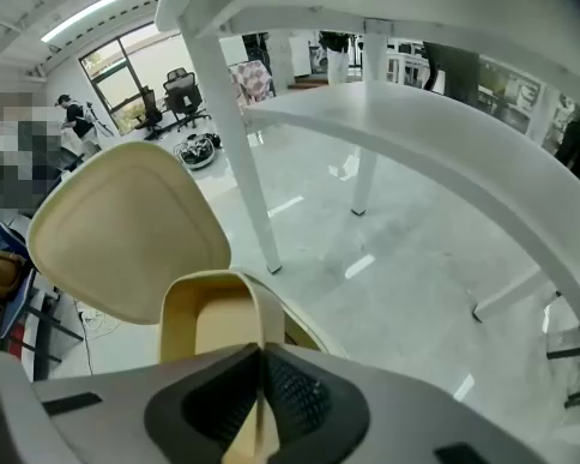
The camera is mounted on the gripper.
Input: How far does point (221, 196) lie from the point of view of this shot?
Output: About 46.9 inches from the camera.
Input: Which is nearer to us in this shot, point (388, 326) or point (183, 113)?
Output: Point (388, 326), it seems.
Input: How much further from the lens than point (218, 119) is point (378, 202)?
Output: Point (378, 202) sits 26.9 inches further back.
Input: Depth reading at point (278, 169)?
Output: It's 52.4 inches away.
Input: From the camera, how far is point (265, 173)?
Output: Around 51.9 inches.
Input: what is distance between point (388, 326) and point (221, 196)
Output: About 47.1 inches, straight-line.
